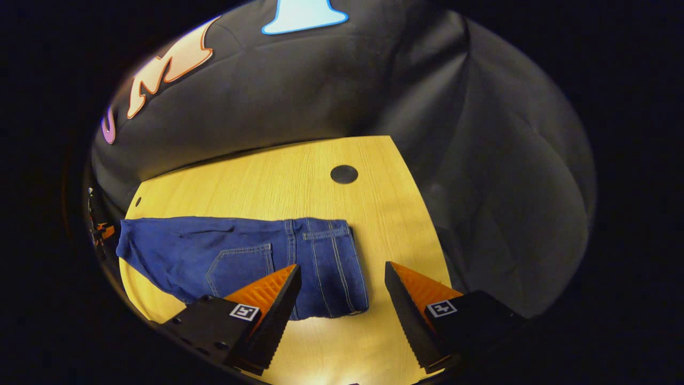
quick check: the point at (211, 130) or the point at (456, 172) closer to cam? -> the point at (211, 130)
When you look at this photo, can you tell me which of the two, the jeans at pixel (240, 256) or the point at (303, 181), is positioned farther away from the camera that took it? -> the point at (303, 181)
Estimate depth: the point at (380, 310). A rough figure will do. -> ~17cm
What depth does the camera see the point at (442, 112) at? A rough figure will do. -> ~36cm
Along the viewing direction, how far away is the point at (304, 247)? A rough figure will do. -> ~21cm
